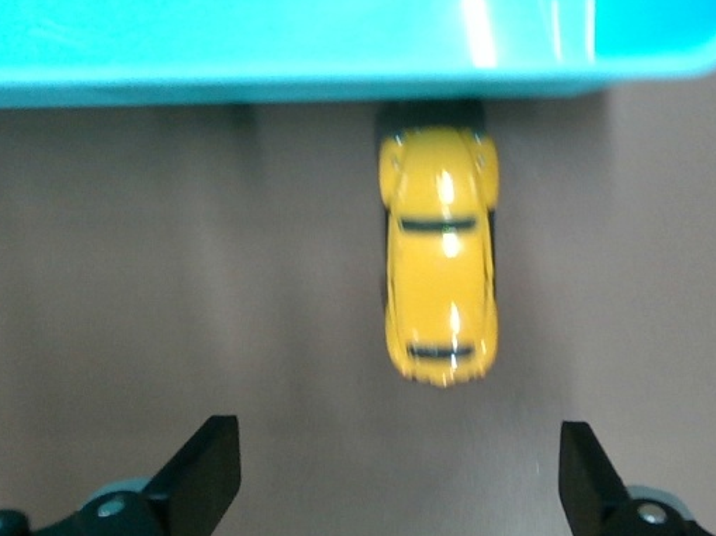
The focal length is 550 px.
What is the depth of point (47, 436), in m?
0.253
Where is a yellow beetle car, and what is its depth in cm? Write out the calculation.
Pixel: (440, 258)
Opposite edges: (438, 125), (438, 386)
Apparent size = 386 - 125 = 261 px
True size ≈ 10.6 cm
Distance from the camera = focal length * true size / apparent size = 550 * 10.6 / 261 = 22.3 cm
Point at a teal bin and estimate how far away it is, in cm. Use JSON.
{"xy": [334, 76], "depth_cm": 14.1}
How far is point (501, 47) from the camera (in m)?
0.226
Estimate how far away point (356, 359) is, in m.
0.249
